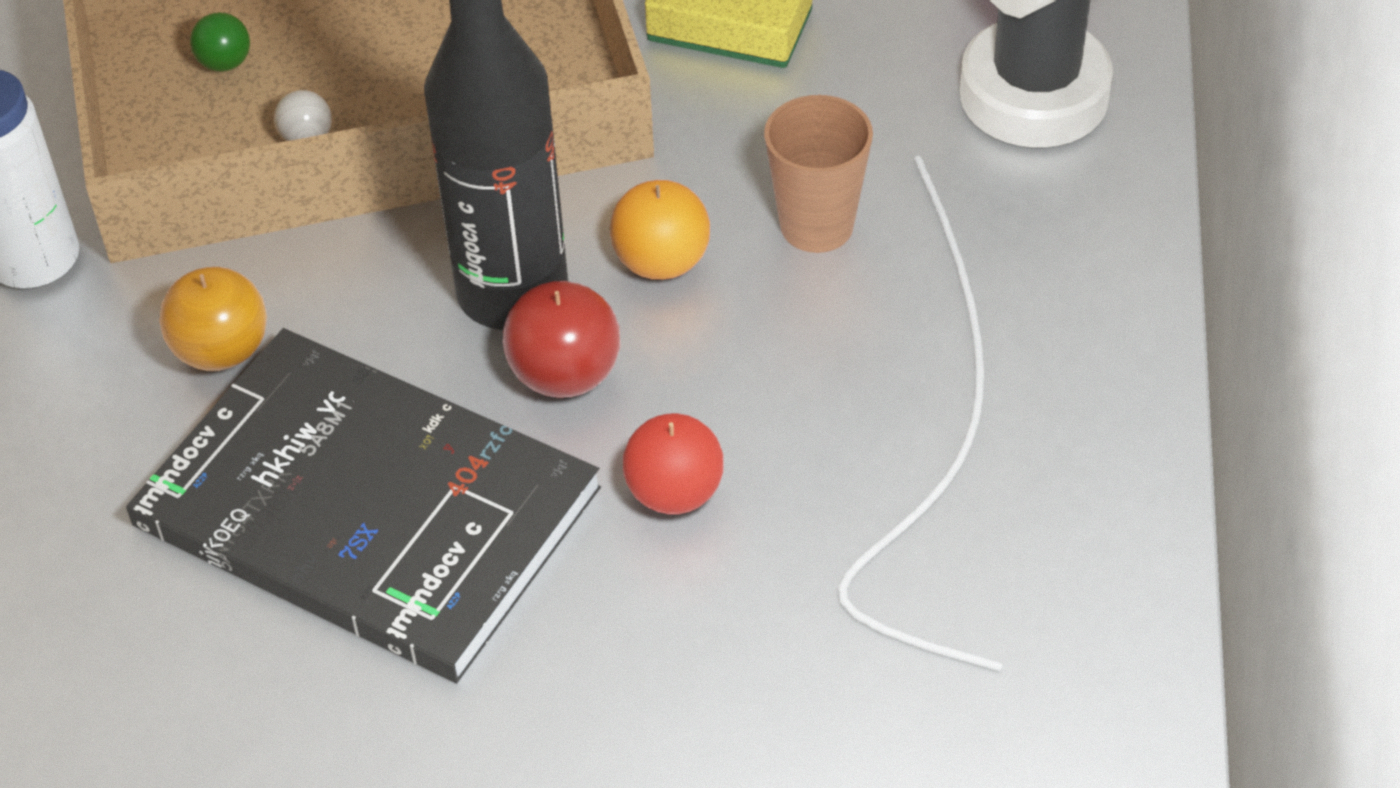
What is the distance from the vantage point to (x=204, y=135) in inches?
67.30

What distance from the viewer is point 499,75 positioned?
1.434 meters

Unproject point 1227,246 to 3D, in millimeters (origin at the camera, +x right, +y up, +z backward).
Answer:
(422, 118, -1928)

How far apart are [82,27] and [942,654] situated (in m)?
0.784

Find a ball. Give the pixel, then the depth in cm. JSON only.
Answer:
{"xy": [220, 42], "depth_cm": 171.9}

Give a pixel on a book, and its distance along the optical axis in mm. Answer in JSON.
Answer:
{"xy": [367, 502], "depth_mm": 1479}

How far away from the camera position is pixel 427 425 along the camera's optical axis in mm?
1516

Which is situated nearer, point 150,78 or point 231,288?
point 231,288

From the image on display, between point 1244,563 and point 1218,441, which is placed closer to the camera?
point 1244,563

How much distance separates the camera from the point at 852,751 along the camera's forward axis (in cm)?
138.2

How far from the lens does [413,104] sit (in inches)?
67.87

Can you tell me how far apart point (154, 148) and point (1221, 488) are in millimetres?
851

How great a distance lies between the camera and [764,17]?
1.722 metres

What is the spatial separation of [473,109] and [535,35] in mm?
338

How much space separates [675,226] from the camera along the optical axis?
157.2 cm

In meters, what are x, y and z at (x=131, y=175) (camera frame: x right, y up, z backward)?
(-0.374, 0.144, -1.585)

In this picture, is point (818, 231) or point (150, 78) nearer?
point (818, 231)

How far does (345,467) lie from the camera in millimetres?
1497

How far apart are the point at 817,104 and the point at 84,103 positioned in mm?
495
